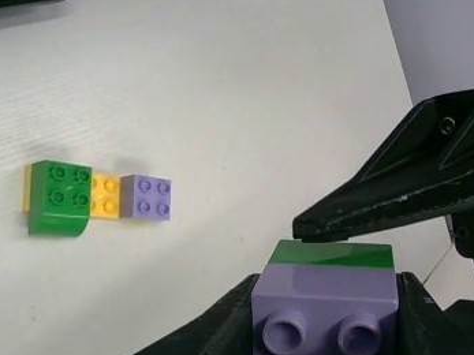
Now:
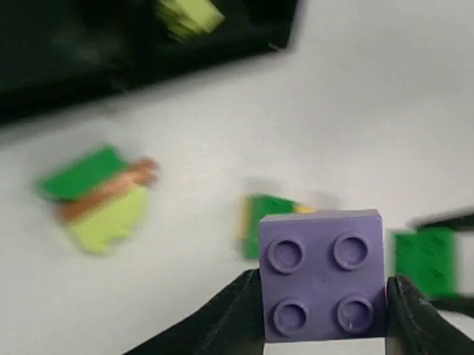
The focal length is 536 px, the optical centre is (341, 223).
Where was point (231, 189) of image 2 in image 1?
[7, 156]
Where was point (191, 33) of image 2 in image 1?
out of view
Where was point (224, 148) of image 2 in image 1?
out of view
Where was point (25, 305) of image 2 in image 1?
out of view
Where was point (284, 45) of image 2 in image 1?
out of view
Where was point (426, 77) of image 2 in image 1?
[230, 33]
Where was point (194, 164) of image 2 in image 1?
out of view
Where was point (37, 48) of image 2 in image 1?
out of view
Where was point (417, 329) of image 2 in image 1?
on the gripper
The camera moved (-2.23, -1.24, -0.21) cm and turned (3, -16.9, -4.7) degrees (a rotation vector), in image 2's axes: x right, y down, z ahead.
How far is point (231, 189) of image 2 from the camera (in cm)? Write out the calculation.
Match in image 1: (7, 156)
Lens distortion: too large to triangulate
Depth ≈ 39.9 cm
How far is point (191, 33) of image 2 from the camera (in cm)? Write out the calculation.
Match in image 1: out of view, so can't triangulate
Depth ≈ 35.6 cm
